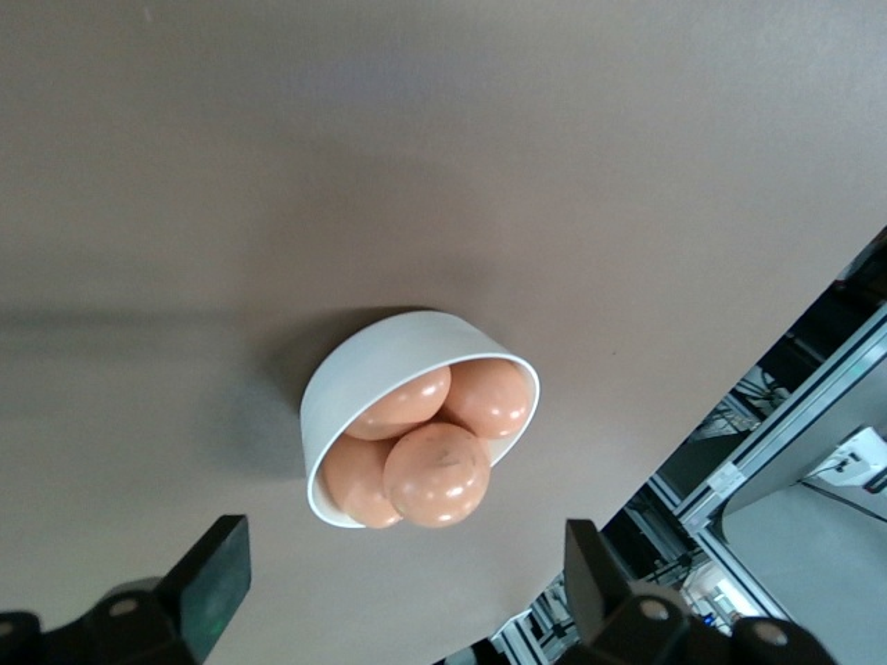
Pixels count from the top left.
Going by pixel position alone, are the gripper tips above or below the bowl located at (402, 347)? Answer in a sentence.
The gripper tips appear below the bowl located at (402, 347) in the 2D image.
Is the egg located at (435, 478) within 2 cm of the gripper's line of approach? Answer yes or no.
Yes
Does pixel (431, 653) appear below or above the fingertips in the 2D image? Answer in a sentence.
Pixel (431, 653) appears below the fingertips in the 2D image.
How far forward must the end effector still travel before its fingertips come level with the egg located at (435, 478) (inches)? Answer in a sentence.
Along the tool axis, the egg located at (435, 478) sits beyond the tool tip by 2.2 in.
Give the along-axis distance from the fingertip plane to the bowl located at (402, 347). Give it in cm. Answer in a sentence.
Along the gripper's pointing direction, the bowl located at (402, 347) lies ahead of the fingertips by 6.3 cm.
